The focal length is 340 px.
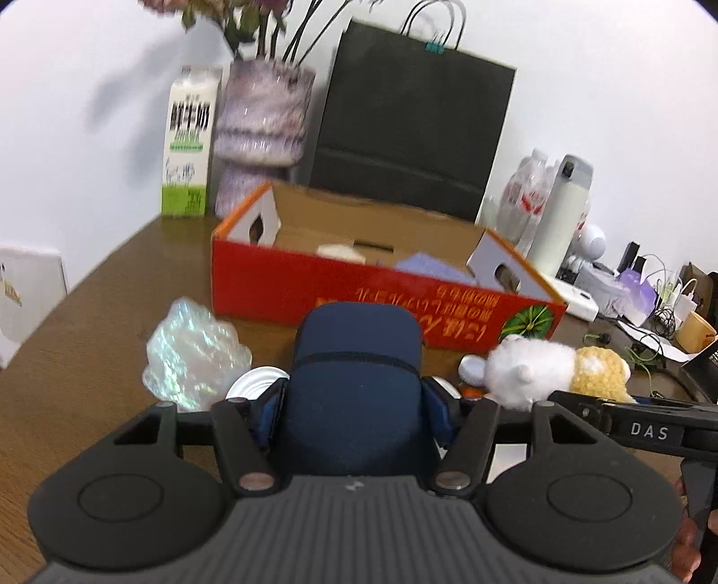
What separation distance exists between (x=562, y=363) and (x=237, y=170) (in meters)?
0.445

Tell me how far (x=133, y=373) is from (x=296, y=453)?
0.163 meters

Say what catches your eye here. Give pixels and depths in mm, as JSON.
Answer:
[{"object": "red cardboard box", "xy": [287, 288], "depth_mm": 260}, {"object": "milk carton", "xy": [189, 144], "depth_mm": 405}, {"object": "wooden table", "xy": [94, 315], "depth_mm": 231}, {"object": "black paper bag", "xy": [413, 121], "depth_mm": 417}]

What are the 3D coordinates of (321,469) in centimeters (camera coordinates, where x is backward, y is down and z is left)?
(-10.1, 5.5, 1.1)

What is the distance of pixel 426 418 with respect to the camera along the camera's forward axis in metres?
0.121

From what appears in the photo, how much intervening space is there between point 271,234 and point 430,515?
1.323 feet

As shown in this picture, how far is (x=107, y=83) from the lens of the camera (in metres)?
0.396

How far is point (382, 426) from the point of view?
113 millimetres

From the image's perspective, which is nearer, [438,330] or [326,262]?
[326,262]

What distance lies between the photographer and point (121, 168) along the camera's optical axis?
489mm

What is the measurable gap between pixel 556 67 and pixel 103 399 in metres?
0.812

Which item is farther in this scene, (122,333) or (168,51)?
(168,51)

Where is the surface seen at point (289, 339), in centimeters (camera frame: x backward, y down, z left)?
(-26.9, 3.1, 5.4)

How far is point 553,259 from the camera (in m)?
0.496

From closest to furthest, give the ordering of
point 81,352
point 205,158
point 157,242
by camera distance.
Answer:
point 81,352, point 157,242, point 205,158

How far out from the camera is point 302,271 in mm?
252

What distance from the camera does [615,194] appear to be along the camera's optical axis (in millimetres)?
588

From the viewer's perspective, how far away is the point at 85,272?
23.00 inches
